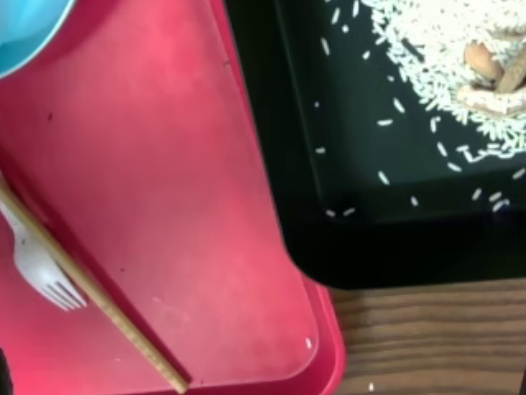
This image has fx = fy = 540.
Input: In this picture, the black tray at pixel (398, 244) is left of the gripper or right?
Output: The answer is right.
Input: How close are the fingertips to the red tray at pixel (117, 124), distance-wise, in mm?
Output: Something like 194 mm.
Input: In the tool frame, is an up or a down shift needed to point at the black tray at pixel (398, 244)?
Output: You'd move down.
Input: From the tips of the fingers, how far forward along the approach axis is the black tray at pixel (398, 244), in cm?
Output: 13.5 cm ahead.
